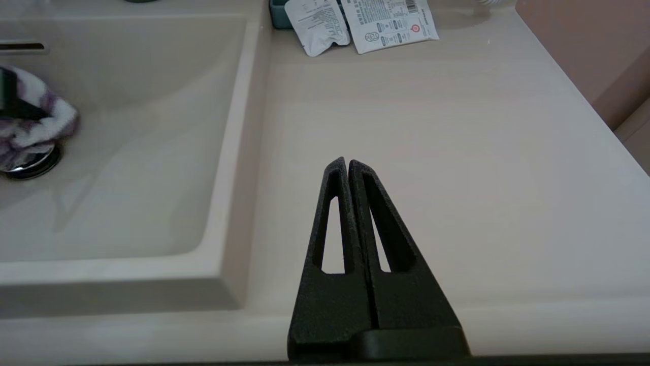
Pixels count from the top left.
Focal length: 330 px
**I need to know: is the chrome drain plug at (x=31, y=163) over 63 cm from the camera?**
nope

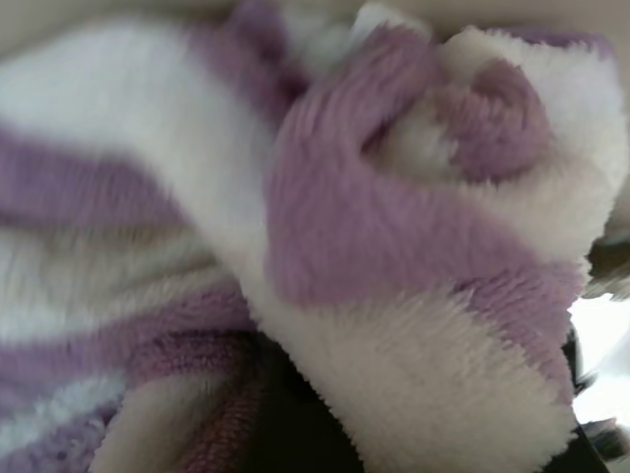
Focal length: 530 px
**I need to know: is the spot at (x=63, y=14) over 8.8 cm from the camera?**
yep

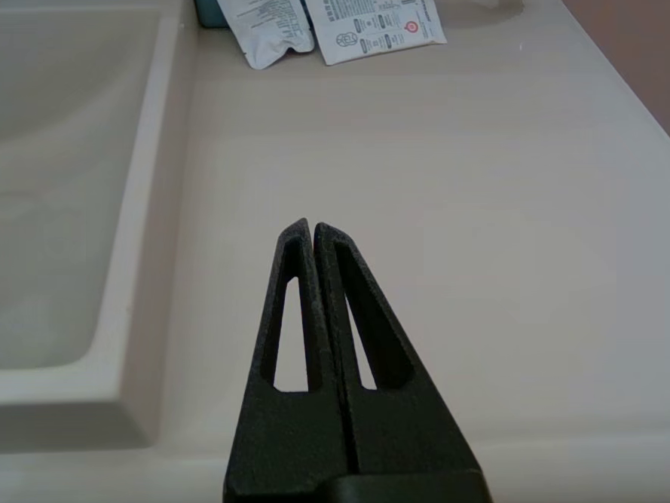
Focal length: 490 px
**I need to know: is the counter at (x=438, y=212) over 20 cm from the camera?**
yep

